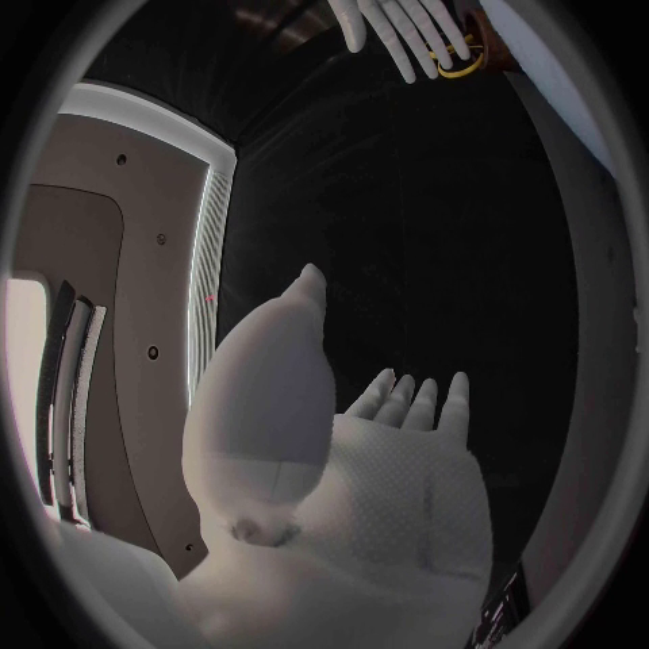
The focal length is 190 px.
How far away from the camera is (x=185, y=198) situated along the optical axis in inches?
37.95

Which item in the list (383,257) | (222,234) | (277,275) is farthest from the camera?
(222,234)

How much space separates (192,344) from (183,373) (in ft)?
0.612

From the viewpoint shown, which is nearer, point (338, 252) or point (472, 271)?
point (472, 271)

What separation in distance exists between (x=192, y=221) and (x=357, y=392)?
1.401 meters

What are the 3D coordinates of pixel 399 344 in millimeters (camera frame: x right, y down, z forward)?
(228, 46, 546)

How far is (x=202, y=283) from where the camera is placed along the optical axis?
1143 mm

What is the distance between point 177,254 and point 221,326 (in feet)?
1.723

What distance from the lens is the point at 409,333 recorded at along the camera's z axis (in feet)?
1.741

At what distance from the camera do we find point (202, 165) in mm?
1009

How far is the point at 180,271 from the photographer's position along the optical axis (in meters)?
1.009

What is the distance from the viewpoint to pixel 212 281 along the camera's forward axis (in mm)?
1210

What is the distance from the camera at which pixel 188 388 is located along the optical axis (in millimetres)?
1082

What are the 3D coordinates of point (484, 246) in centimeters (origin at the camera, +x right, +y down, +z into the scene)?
(46.3, -18.5, 40.1)

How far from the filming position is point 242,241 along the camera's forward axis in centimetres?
109.4

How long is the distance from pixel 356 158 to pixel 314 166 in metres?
0.226

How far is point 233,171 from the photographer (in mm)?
1229

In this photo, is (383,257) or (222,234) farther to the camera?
(222,234)

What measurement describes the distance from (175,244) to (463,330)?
62.56 inches

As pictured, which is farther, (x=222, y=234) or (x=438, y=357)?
(x=222, y=234)

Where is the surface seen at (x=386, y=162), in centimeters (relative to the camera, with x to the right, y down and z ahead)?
(22.2, -49.0, 56.7)

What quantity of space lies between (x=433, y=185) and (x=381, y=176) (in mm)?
191

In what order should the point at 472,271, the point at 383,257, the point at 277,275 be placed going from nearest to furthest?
1. the point at 472,271
2. the point at 383,257
3. the point at 277,275
